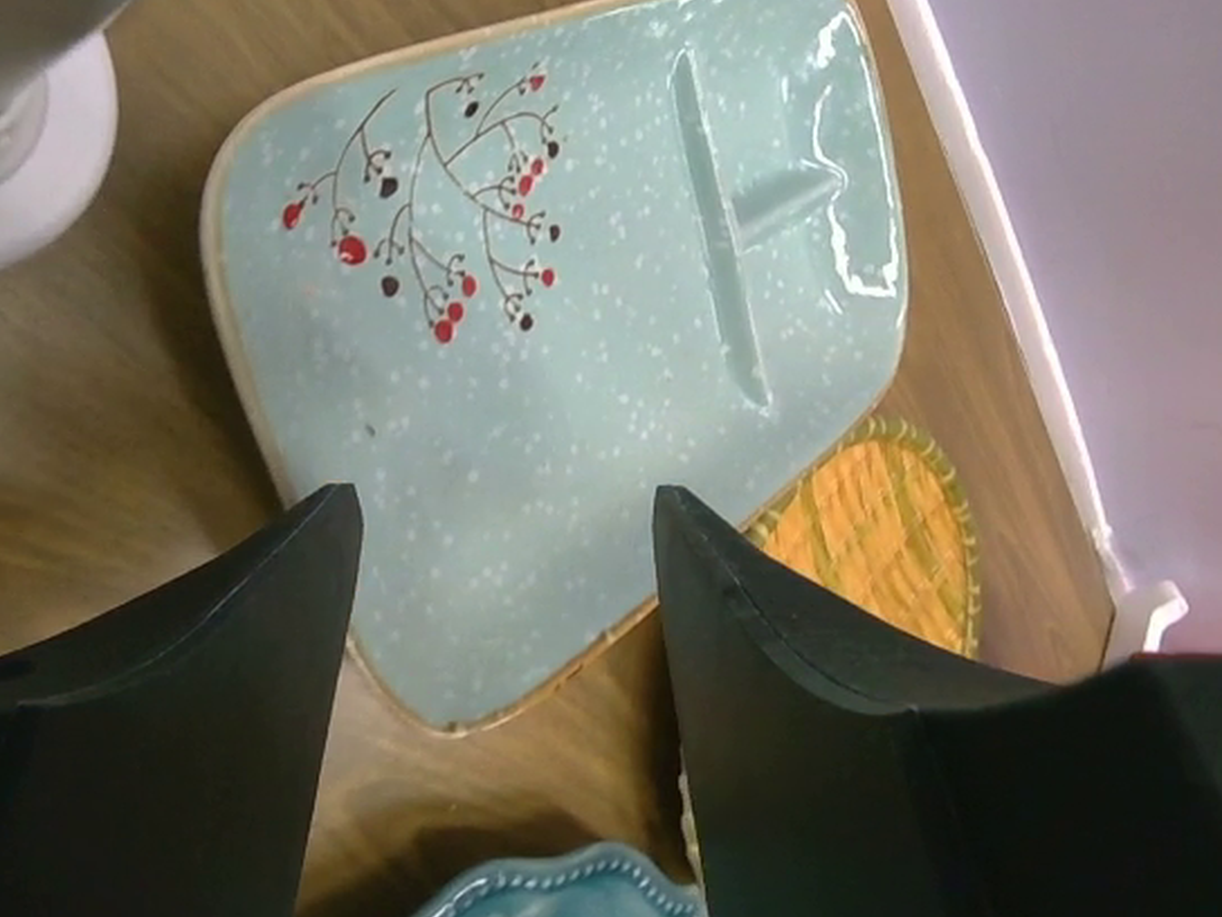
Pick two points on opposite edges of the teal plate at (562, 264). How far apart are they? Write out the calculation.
True size ≈ 12.7 cm
Opposite edges: (498, 29), (653, 573)
Size in pixels = √((653 − 498)² + (573 − 29)²) = 566 px
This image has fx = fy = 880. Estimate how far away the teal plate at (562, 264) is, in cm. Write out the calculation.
Depth = focal length × true size ÷ size in pixels = 880 × 12.7 ÷ 566 = 19.7 cm
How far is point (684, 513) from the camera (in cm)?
13.1
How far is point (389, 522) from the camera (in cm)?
17.7
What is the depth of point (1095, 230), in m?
0.391
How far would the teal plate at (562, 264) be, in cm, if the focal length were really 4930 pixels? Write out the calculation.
Depth = focal length × true size ÷ size in pixels = 4930 × 12.7 ÷ 566 = 110.6 cm
